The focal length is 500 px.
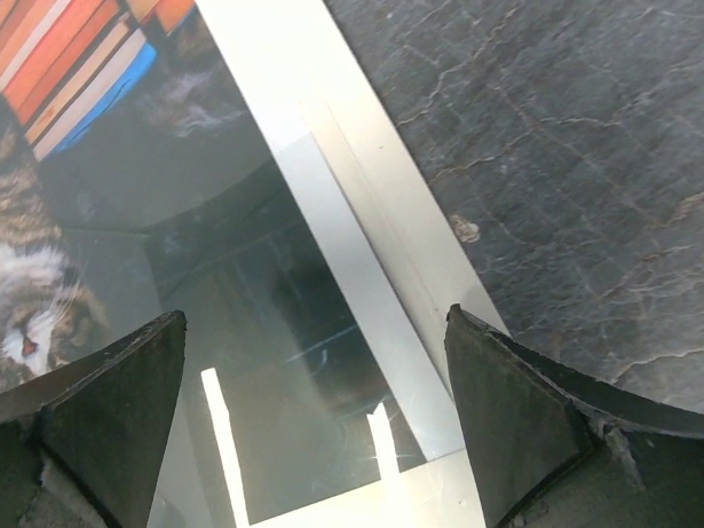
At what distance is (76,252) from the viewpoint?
219 mm

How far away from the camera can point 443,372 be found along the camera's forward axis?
0.157 meters

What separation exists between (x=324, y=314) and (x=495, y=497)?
82 millimetres

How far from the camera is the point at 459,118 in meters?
0.154

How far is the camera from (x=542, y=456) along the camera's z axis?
0.284 feet

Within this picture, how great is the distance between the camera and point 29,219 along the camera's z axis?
0.231 meters

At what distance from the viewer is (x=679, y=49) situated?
0.133 metres

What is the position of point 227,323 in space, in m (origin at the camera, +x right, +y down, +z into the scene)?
(-0.048, 0.023, 0.188)

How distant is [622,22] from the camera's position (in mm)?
137

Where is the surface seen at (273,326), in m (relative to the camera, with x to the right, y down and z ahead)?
(-0.029, 0.023, 0.180)

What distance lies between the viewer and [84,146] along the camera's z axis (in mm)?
214

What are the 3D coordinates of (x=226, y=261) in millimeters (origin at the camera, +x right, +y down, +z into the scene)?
(-48, -1, 187)

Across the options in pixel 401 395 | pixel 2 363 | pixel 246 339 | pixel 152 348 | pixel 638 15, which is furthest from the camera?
pixel 2 363

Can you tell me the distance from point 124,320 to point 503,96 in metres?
0.172

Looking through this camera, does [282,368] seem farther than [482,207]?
Yes

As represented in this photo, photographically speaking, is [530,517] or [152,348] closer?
[530,517]

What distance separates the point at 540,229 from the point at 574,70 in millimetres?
45

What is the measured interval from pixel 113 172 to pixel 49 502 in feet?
0.548

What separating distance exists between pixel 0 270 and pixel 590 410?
0.892 feet

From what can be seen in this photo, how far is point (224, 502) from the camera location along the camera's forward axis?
0.191m

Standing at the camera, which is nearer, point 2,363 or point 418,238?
point 418,238

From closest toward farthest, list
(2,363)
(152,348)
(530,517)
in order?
(530,517), (152,348), (2,363)
